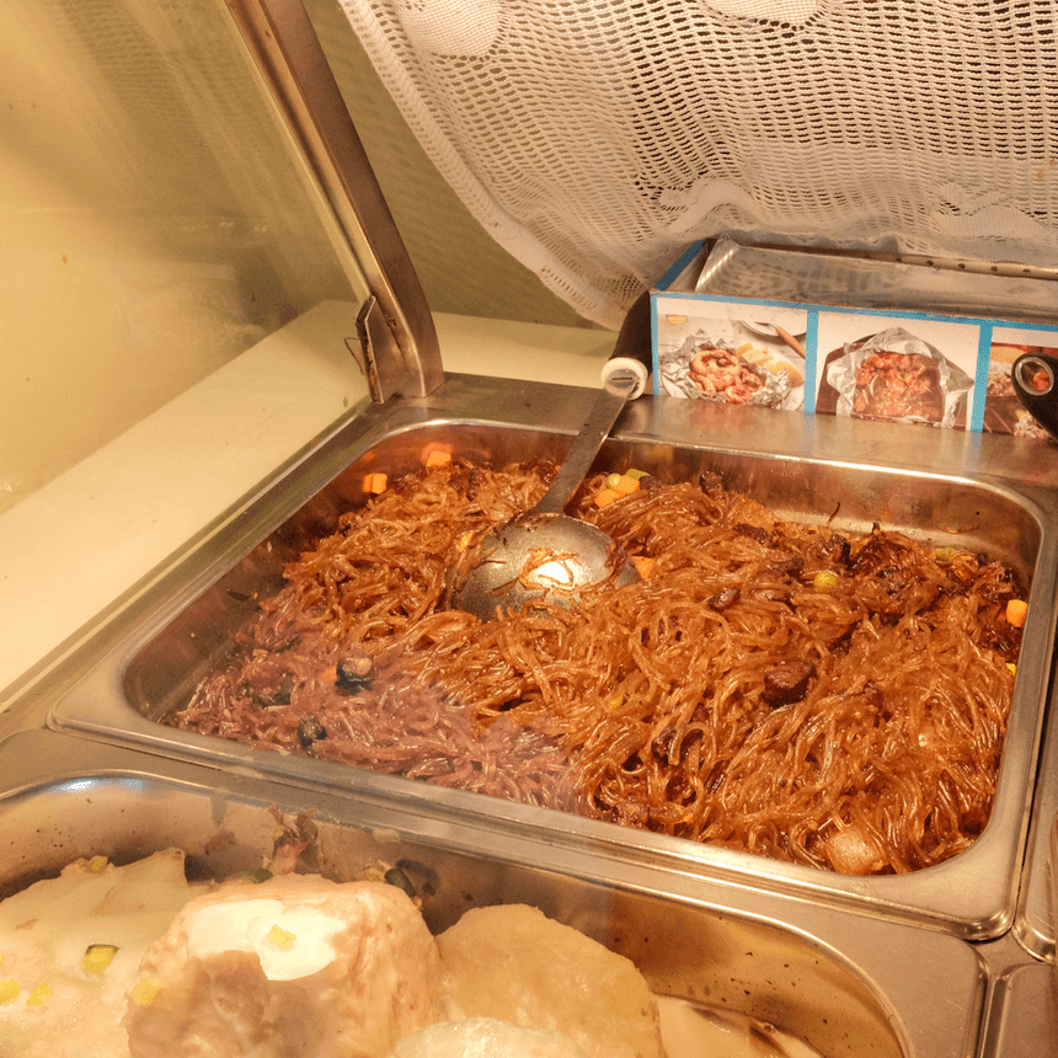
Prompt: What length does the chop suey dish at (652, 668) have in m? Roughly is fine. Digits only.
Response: 0.27

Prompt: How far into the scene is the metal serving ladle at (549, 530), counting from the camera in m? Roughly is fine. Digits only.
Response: 0.48

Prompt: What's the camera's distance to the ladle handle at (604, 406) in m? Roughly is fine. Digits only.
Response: 0.54

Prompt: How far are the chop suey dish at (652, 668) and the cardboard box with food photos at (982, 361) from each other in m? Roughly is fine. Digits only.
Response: 0.19

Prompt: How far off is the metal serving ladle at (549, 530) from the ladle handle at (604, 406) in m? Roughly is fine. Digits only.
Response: 0.09

